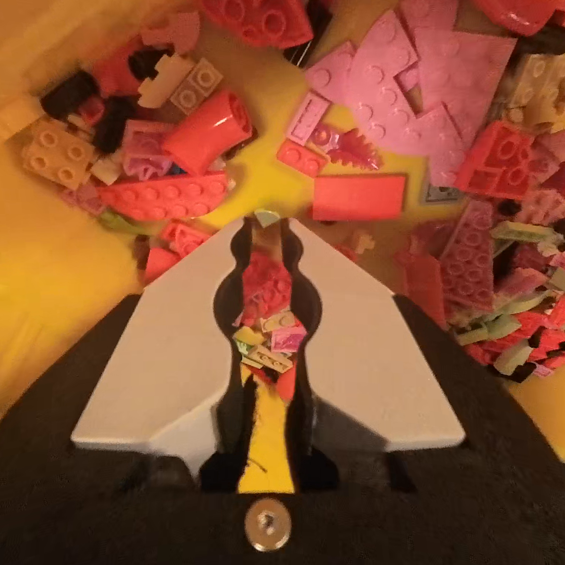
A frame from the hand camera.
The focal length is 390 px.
Depth estimate for pixel (18,296), please. In centimetres, please. Leave out the unit. 10.6
Depth estimate for the red tile at (359,197), please. In centimetres, please. Leave out the unit. 14.3
Depth estimate for pixel (59,96), please. In centimetres, please. Leave out the unit. 10.7
Depth estimate for pixel (561,102), please. In centimetres, please. Leave out the unit. 13.0
Depth estimate for pixel (381,394), please. In centimetres, please. Leave out the unit. 7.3
Depth estimate for pixel (29,284), please. In centimetres, please. Leave out the unit. 11.0
Could you figure out which of pixel (488,296) and pixel (383,425) is farther away? pixel (488,296)
